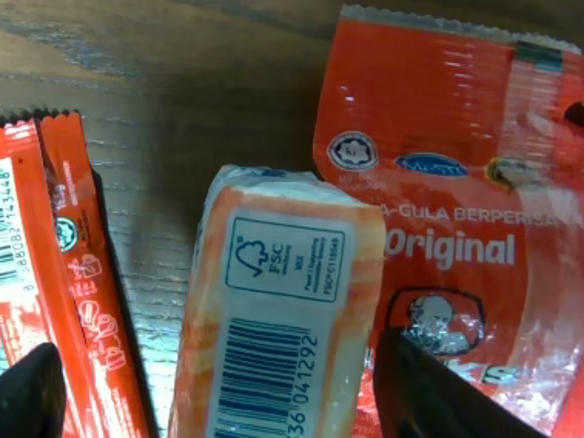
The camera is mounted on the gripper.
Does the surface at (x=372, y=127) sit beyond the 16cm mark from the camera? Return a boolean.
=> False
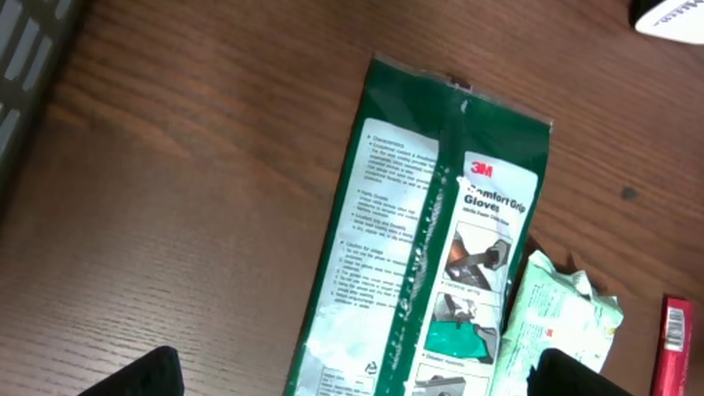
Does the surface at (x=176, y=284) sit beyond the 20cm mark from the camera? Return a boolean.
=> True
